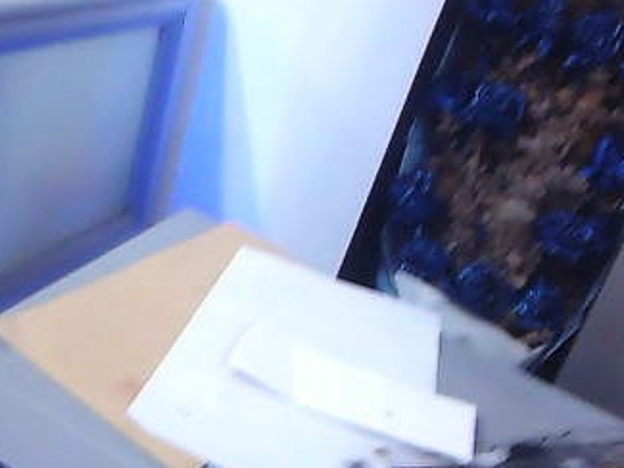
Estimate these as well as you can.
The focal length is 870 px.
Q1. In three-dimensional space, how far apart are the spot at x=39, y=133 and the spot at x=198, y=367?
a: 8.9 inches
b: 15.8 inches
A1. b

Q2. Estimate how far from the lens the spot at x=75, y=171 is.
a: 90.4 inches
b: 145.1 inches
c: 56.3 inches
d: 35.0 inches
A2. d

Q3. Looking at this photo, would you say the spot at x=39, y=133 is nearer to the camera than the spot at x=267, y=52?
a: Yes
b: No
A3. a

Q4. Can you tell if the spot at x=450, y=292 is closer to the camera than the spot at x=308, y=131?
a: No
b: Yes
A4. b

